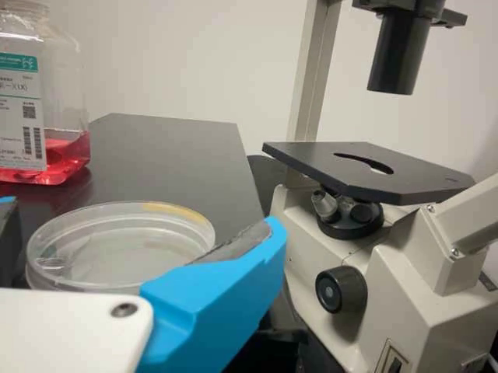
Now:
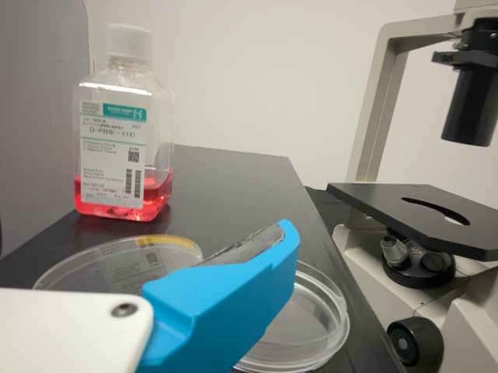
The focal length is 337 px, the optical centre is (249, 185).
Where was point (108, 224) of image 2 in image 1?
[12, 189]
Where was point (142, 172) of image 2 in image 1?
[42, 130]
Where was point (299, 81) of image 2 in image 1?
[250, 46]
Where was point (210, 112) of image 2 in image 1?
[159, 80]
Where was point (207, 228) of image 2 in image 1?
[124, 190]
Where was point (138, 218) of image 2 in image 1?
[47, 182]
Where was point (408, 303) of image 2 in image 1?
[337, 254]
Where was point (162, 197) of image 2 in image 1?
[75, 161]
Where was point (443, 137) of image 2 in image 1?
[369, 88]
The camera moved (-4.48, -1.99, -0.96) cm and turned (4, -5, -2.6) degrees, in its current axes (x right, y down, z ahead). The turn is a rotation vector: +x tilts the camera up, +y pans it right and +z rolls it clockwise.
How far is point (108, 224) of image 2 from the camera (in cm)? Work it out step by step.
Same point in image 1: (12, 189)
Lens distortion: small
With the camera's turn undone = (12, 189) rotated by (-4, 5, 2.6) degrees = (53, 202)
Disparity in x = 53 − 108 = -55 px
Pixels from centre = 53 − 249 = -196 px
Depth = (focal length × move right − pixels from centre × move ahead) ÷ disparity = (337 × (-4.48) − (-196) × (-0.96)) ÷ (-55) = (-1509.76 − 188.16) ÷ (-55) = -1697.92 ÷ (-55) = 30.9 cm
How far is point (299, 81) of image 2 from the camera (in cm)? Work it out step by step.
Same point in image 1: (250, 46)
Lens distortion: small
With the camera's turn undone = (250, 46) rotated by (-4, 5, 2.6) degrees = (285, 73)
Disparity in x = 285 − 299 = -14 px
Pixels from centre = 285 − 249 = 36 px
Depth = (focal length × move right − pixels from centre × move ahead) ÷ disparity = (337 × (-4.48) − 36 × (-0.96)) ÷ (-14) = (-1509.76 − (-34.56)) ÷ (-14) = -1475.2 ÷ (-14) = 105.4 cm
